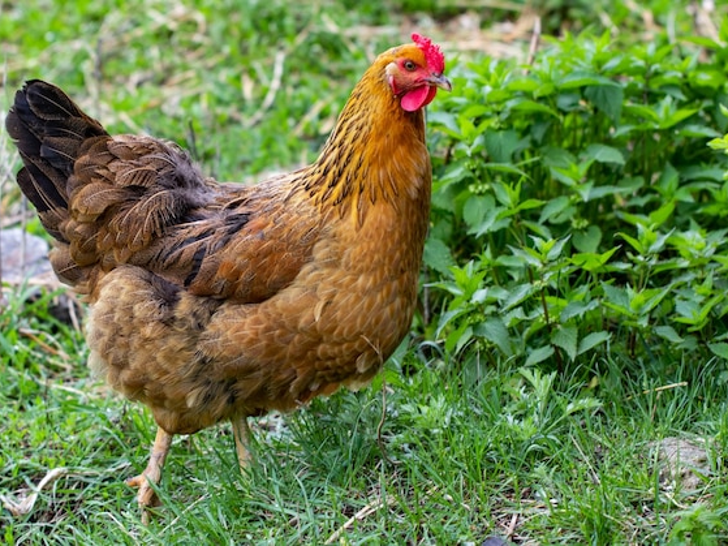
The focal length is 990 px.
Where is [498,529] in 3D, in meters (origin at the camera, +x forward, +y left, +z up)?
(3.58, -0.48, -0.92)

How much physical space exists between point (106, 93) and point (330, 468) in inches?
196

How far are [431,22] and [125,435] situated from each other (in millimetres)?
5099

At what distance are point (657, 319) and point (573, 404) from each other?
2.72 feet

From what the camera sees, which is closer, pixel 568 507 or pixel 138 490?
pixel 568 507

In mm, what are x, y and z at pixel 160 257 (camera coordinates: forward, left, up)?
(4178, 856, 66)

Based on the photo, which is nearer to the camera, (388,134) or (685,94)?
(388,134)

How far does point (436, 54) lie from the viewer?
3773 millimetres

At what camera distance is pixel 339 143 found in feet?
13.2

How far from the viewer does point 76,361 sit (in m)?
5.42

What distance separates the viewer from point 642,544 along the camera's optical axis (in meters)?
3.38

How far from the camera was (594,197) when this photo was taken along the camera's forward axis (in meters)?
4.83

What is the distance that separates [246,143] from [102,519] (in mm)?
3620

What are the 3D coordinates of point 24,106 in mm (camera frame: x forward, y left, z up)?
(4269, 1466, 719)

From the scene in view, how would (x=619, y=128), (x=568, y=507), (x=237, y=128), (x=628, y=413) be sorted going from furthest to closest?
(x=237, y=128) > (x=619, y=128) > (x=628, y=413) > (x=568, y=507)

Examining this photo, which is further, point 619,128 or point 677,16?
point 677,16

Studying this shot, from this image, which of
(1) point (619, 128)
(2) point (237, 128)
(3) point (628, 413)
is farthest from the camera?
(2) point (237, 128)

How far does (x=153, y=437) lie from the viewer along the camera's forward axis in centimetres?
463

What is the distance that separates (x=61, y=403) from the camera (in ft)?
16.0

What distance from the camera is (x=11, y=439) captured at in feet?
15.5

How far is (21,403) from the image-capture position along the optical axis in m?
5.03

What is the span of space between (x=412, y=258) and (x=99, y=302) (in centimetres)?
135

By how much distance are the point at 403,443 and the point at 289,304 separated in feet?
2.47
